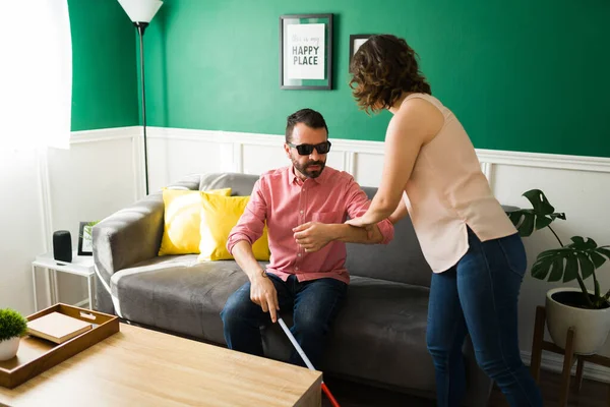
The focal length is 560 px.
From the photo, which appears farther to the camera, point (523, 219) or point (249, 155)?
point (249, 155)

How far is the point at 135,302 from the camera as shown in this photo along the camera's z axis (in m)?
2.59

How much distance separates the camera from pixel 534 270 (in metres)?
2.28

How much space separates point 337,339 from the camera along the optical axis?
218cm

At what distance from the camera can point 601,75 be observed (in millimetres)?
2484

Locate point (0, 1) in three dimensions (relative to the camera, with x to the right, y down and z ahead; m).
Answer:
(-1.49, -0.99, 2.76)

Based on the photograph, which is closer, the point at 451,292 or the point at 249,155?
the point at 451,292

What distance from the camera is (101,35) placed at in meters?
3.40

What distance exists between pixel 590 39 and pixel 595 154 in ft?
1.67

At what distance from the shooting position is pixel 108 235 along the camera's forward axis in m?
2.69

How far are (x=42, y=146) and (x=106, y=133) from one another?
19.8 inches

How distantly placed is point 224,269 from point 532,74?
67.1 inches

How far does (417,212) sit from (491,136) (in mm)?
1202

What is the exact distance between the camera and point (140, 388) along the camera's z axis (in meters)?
1.54

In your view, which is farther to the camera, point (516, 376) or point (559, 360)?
point (559, 360)

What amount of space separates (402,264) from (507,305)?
3.17ft

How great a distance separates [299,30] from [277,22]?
17 centimetres

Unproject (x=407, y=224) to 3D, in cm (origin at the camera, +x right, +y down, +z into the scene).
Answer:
(48, 10, 263)

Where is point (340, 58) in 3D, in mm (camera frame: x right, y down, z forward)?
(189, -782, 3031)

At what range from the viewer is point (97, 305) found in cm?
280

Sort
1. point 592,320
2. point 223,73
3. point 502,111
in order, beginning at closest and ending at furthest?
point 592,320, point 502,111, point 223,73

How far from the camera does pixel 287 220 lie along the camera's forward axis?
2.30 metres

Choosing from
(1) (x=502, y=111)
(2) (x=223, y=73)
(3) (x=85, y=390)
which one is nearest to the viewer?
(3) (x=85, y=390)
